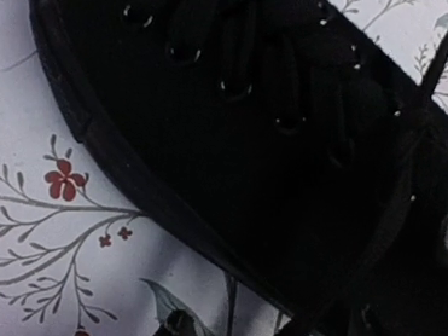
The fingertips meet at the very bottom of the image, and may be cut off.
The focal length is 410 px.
Q: What planar move lines the claw up with the shoe near (233, 104), no forward motion? Give it in centimeters. Use a full sentence.
A: Move 1.0 cm left and 4.6 cm up to align with the shoe near (233, 104).
Q: What's the approach-axis offset to the shoe near (233, 104) from the fingertips? Give it in centimeters. Tell me briefly.
A: 3.2 cm along the approach axis.
